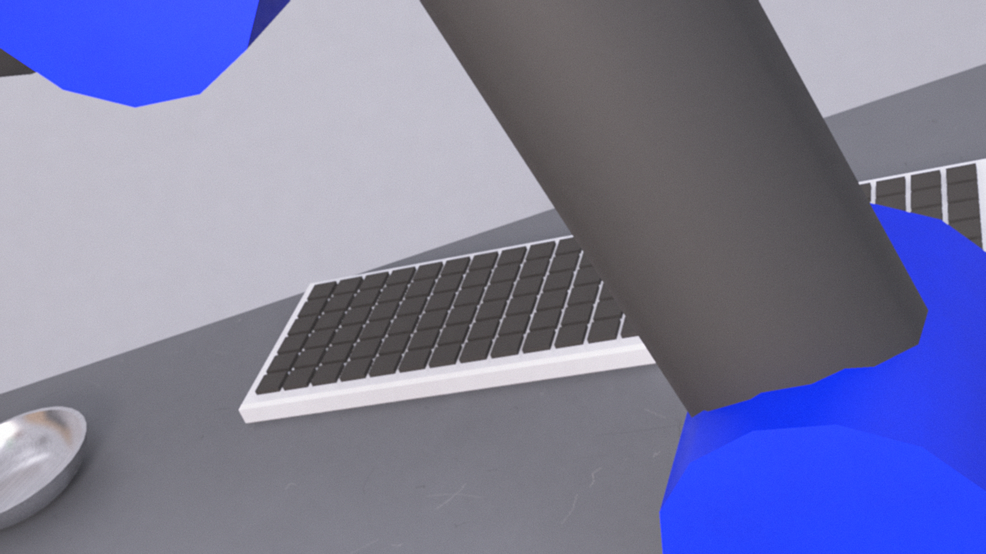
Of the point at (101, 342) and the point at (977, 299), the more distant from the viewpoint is the point at (101, 342).
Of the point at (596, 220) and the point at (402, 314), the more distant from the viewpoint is the point at (402, 314).
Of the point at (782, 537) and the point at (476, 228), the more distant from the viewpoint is the point at (476, 228).
